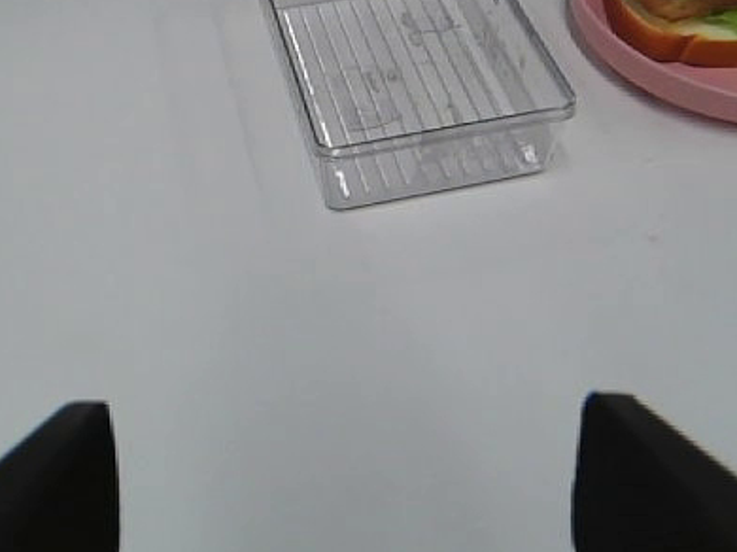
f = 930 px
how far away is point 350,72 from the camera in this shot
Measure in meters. 0.542
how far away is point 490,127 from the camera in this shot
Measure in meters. 0.454
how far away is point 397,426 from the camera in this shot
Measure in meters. 0.403
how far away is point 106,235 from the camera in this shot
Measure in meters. 0.463
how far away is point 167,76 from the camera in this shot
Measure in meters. 0.537
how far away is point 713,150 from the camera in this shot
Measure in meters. 0.509
